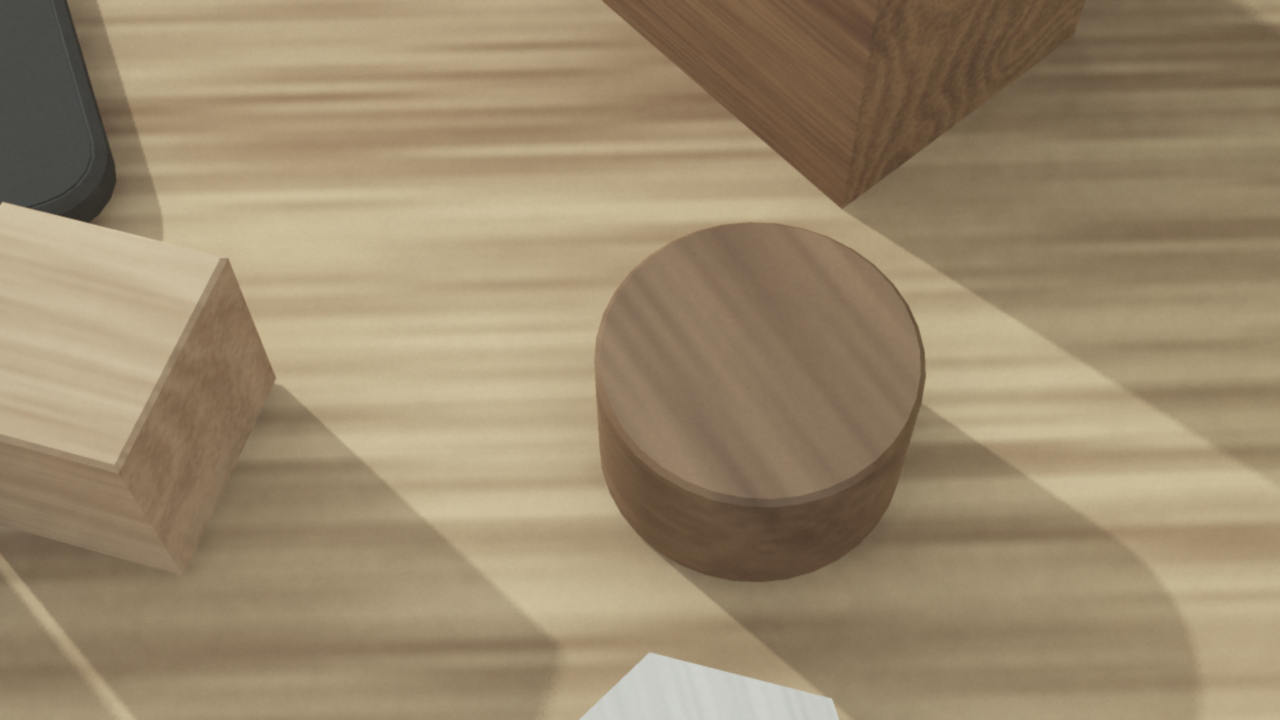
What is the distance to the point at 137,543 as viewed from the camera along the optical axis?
0.701ft

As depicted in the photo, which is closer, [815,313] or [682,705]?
[682,705]

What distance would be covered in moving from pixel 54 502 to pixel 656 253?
0.279 feet

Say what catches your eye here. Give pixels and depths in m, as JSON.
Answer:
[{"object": "cylinder", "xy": [756, 399], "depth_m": 0.205}]

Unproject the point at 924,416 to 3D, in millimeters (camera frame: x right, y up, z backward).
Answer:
(41, -8, -233)

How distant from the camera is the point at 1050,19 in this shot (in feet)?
0.844

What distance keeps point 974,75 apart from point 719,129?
41 millimetres

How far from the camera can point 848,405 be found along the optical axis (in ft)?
0.672

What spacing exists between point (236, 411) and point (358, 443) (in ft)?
0.058

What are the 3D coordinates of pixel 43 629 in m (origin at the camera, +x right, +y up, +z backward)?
(-0.080, -0.036, -0.217)

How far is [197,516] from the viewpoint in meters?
0.220

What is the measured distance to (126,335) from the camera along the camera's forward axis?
0.202m

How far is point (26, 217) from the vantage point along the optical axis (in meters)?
0.212

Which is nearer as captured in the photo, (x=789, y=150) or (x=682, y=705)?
(x=682, y=705)

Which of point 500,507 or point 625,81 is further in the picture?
point 625,81

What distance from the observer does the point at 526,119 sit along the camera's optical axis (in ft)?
0.856

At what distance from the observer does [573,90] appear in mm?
264

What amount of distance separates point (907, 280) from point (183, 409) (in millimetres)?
108
